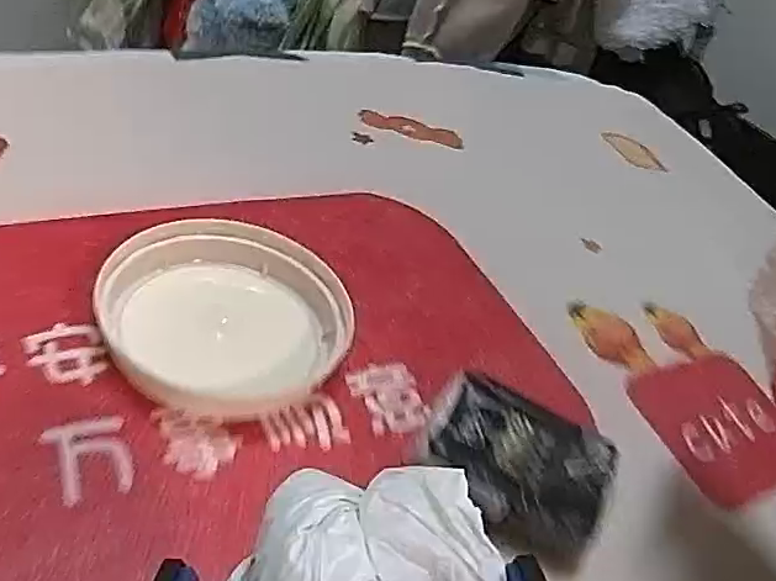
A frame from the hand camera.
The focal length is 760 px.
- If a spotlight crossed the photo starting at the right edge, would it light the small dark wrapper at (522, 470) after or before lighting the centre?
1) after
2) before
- 2
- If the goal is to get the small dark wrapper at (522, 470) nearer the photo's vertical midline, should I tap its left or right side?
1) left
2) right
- 2
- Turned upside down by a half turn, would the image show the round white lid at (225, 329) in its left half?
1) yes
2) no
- 2
